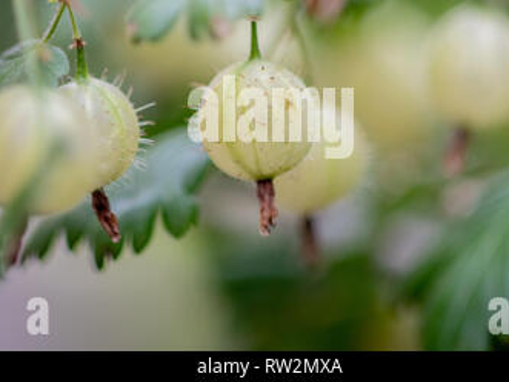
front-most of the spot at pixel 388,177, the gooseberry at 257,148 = The gooseberry at 257,148
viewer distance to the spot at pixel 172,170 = 0.144 m
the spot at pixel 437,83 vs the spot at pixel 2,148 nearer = The spot at pixel 2,148
